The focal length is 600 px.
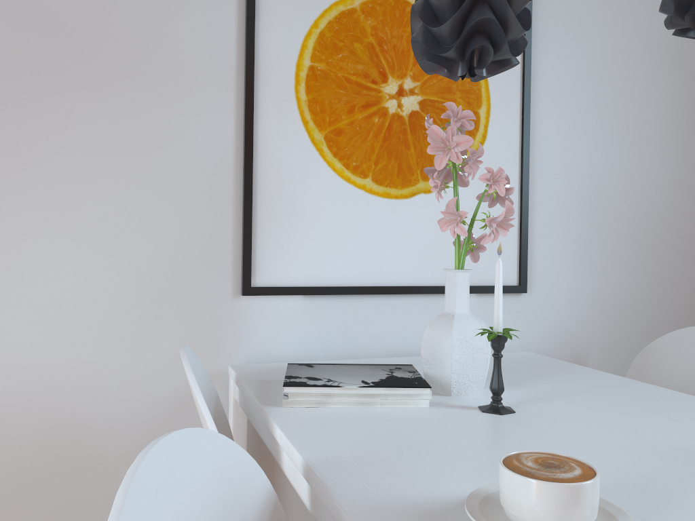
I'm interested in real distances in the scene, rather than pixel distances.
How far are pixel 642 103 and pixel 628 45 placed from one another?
0.58 feet

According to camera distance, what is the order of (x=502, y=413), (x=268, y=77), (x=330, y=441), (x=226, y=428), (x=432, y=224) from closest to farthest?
(x=330, y=441)
(x=502, y=413)
(x=226, y=428)
(x=268, y=77)
(x=432, y=224)

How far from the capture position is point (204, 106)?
4.66 ft

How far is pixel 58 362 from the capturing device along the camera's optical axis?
4.37 ft

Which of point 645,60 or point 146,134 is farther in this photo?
point 645,60

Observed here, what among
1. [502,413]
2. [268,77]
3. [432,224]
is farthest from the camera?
[432,224]

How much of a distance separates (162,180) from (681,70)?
1.60 m

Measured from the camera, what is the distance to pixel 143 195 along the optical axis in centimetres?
138

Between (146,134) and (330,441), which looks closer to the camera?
(330,441)

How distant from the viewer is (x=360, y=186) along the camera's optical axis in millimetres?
1532

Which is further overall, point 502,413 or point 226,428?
point 226,428

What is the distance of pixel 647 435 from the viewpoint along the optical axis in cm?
92

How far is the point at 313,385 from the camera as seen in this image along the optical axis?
1.04 metres

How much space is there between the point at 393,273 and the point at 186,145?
1.99 feet

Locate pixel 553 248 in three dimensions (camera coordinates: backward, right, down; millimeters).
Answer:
(-1729, 644, -15)

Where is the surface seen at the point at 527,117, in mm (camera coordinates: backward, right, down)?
(-1676, 550, -381)

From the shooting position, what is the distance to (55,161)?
1.32 meters

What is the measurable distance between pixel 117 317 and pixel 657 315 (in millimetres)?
1565

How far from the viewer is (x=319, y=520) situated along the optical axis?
748 millimetres

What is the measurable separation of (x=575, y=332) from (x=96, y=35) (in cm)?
149

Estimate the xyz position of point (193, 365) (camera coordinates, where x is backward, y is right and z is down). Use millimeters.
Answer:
(-1112, -252, 206)

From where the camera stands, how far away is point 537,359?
1.55 metres

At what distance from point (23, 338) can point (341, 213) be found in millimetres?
780
